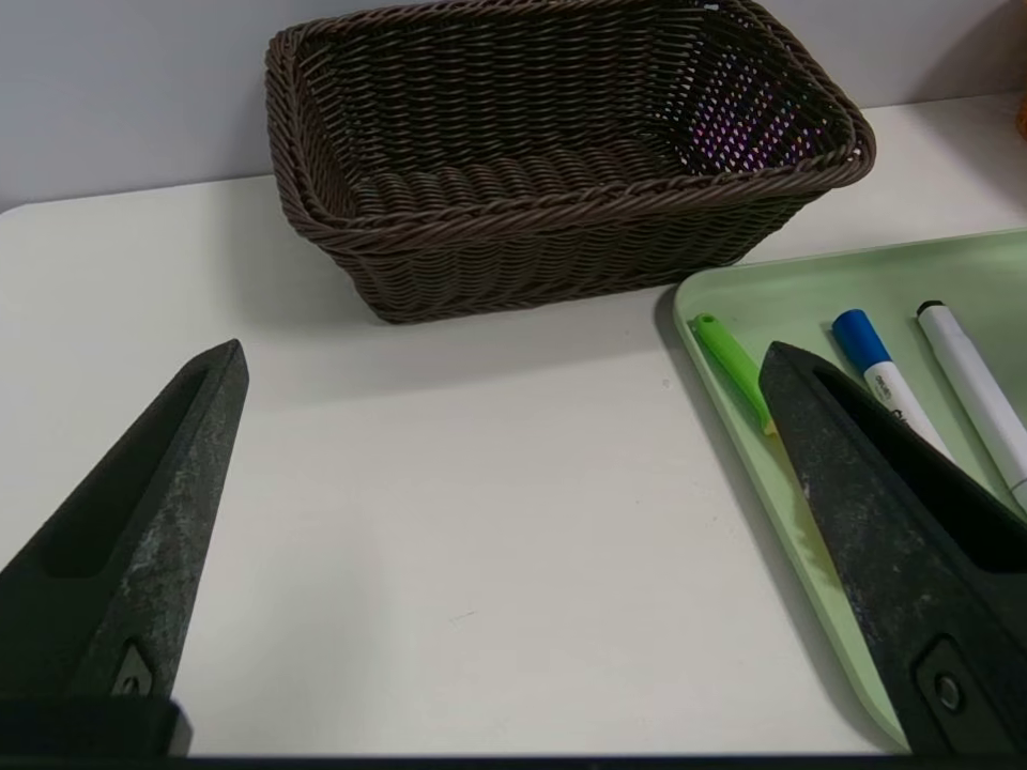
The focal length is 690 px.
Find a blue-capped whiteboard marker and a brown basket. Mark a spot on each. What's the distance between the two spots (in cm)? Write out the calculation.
Blue-capped whiteboard marker: pixel (855, 333), depth ≈ 37.0 cm
Brown basket: pixel (546, 151), depth ≈ 48.6 cm
Offset in the image plane ≈ 20.2 cm
Depth offset = 48.6 - 37.0 = 11.6 cm
Total distance = √(offset in the image plane² + depth offset²) = √(20.2² + 11.6²) = 23.3 cm
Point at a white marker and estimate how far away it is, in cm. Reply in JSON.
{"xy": [1016, 456], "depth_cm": 32.0}
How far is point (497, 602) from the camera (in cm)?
30.7
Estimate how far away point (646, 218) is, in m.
0.329
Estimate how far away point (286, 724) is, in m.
0.280
